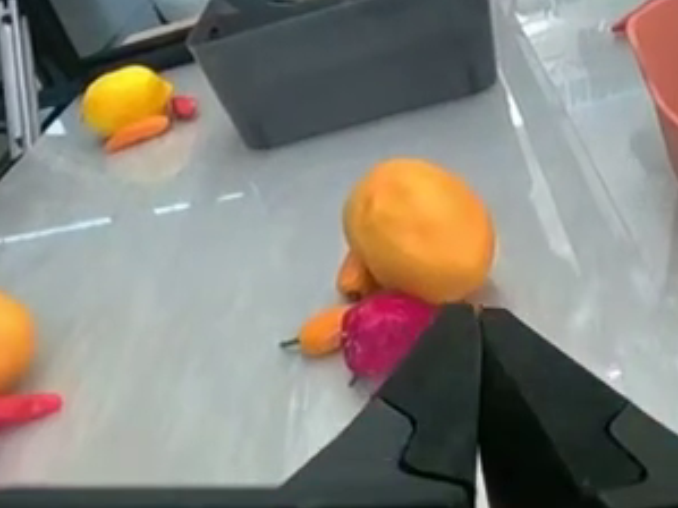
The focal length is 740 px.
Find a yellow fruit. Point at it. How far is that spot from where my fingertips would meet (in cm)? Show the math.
Where the fingertips would meet: at (484, 333), depth ~ 10.9 cm
Yellow fruit: at (125, 98), depth ~ 56.2 cm
Ahead = object depth - fingertip depth = 56.2 - 10.9 = 45.3 cm
Right of the fingertips ~ -23.0 cm
Down from the fingertips ~ -10.2 cm
Distance = sqrt(ahead**2 + right**2 + down**2) = sqrt(45.3**2 + (-23.0)**2 + (-10.2)**2) = 51.8 cm
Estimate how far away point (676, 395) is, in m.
0.252
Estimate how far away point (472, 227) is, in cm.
30.4
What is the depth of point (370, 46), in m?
0.455
